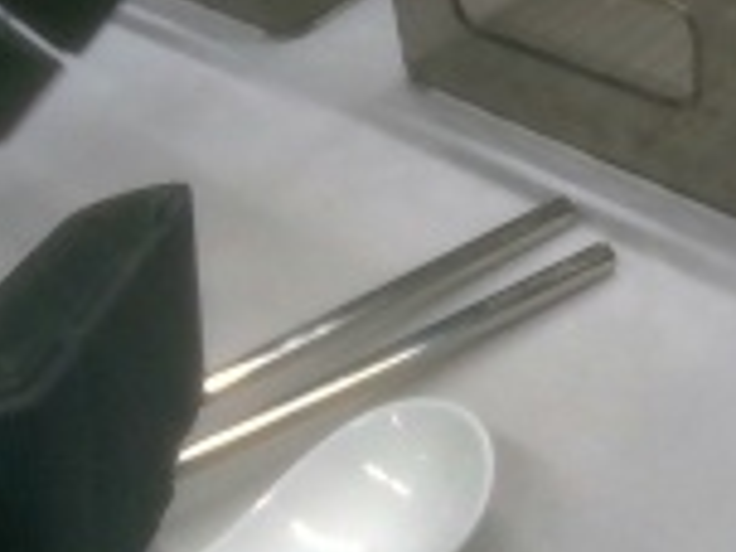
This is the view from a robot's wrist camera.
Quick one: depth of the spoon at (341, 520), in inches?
9.1 in.
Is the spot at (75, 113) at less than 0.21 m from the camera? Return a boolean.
False
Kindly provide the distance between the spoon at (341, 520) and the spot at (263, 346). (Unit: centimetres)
I'd say 5.8 cm.
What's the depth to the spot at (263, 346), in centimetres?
Roughly 27.3 cm from the viewpoint.
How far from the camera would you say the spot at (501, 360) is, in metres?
The depth is 0.257 m.
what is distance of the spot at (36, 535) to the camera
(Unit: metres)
Roughly 0.073 m.
